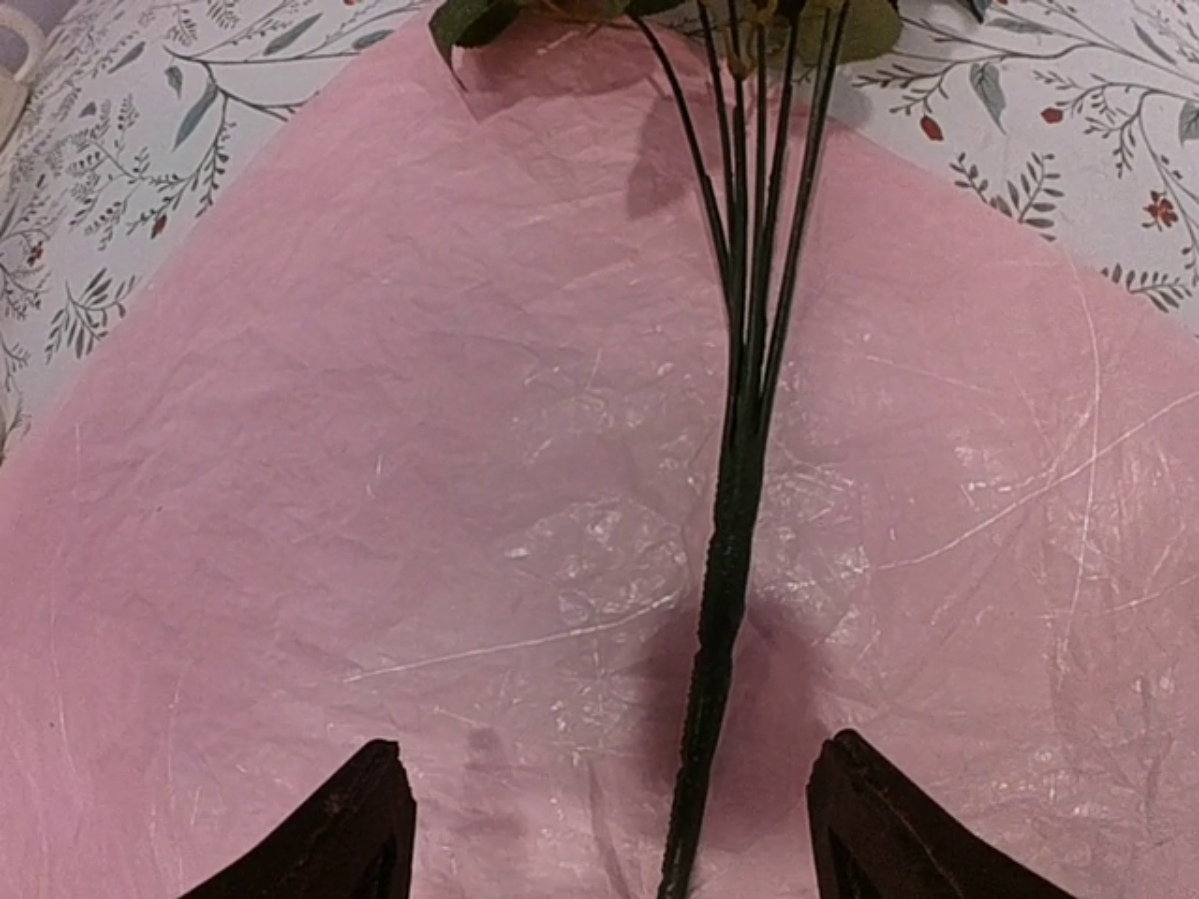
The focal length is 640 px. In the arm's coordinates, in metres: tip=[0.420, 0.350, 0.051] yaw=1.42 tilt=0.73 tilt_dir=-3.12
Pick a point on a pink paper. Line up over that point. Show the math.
Pink paper: pixel (377, 486)
Spot straight below the gripper: (635, 733)
Gap right in the picture ≈ -0.062 m
Gap up in the picture ≈ 0.057 m
Picture right, in the arm's axes = (cos(yaw), sin(yaw)) = (cos(1.42), sin(1.42)) = (0.150, 0.989)
Picture up, in the arm's axes = (-sin(yaw), cos(yaw)) = (-0.989, 0.150)
Move = gap right · picture right + gap up · picture up = -0.062 · (0.150, 0.989) + 0.057 · (-0.989, 0.150) = (-0.066, -0.053) m
Target = tip + move = (0.420, 0.350) + (-0.066, -0.053) = (0.354, 0.297) m
Length of the move = √((-0.066)² + (-0.053)²) = 0.085 m
Lined up to begin with (within 0.02 m)? 0.085 ≥ 0.02, so no
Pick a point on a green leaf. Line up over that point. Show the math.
Green leaf: pixel (872, 29)
Spot straight below the gripper: (635, 733)
Gap right in the picture ≈ 0.083 m
Gap up in the picture ≈ 0.189 m
Picture right, in the arm's axes = (cos(yaw), sin(yaw)) = (cos(1.42), sin(1.42)) = (0.150, 0.989)
Picture up, in the arm's axes = (-sin(yaw), cos(yaw)) = (-0.989, 0.150)
Move = gap right · picture right + gap up · picture up = 0.083 · (0.150, 0.989) + 0.189 · (-0.989, 0.150) = (-0.174, 0.110) m
Target = tip + move = (0.420, 0.350) + (-0.174, 0.110) = (0.246, 0.460) m
Length of the move = √((-0.174)² + 0.110²) = 0.206 m
Lined up to begin with (within 0.02 m)? 0.206 ≥ 0.02, so no
